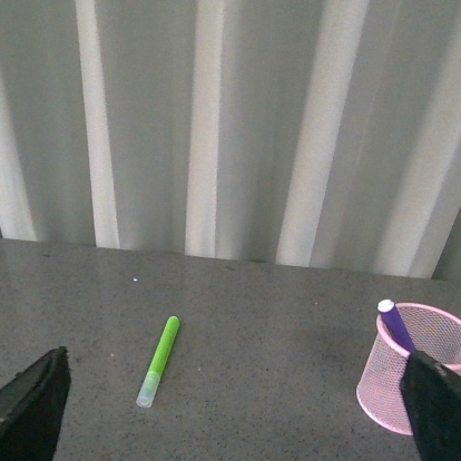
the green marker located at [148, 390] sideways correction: left: 5.1 centimeters
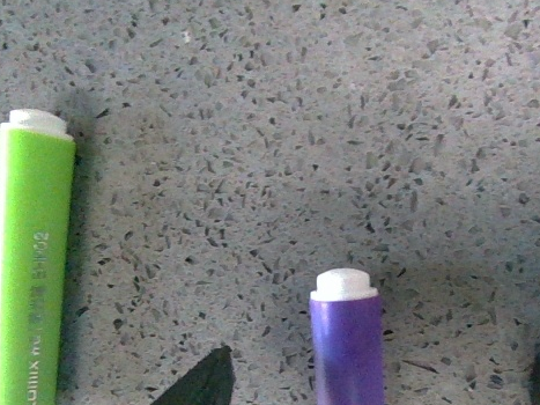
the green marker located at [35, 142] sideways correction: left: 8.1 centimeters
